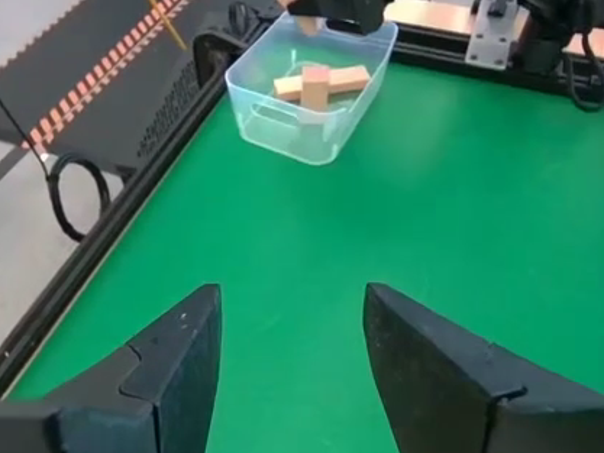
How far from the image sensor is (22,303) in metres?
1.337

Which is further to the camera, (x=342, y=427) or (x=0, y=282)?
(x=0, y=282)

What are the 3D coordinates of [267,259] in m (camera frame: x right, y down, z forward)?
(-0.035, 0.032, 0.456)

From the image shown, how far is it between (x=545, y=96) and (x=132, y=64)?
1917mm

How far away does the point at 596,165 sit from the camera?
0.541m

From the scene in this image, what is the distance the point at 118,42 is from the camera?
2192 mm

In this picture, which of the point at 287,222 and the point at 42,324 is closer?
the point at 42,324

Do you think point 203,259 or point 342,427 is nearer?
point 342,427

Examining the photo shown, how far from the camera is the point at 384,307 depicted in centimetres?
10.0

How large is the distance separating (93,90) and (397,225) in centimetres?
189.0

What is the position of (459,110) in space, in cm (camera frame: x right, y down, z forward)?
(19.1, -14.1, 59.4)

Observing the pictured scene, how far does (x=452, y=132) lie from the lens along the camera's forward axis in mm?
570

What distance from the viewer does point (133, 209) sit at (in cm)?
48.2

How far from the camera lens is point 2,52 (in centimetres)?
214.0

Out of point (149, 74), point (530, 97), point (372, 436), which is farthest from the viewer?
point (149, 74)

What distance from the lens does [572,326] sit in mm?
424

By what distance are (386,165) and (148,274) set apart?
0.928 ft

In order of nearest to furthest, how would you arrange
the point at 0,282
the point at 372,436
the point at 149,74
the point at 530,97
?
the point at 372,436 → the point at 530,97 → the point at 0,282 → the point at 149,74

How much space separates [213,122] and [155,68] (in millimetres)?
1702

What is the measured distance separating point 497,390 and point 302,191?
450 mm

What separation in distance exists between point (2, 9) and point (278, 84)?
2.604 metres

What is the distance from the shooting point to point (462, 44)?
649mm

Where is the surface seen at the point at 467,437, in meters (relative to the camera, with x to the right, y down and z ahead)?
(0.024, 0.031, 0.070)
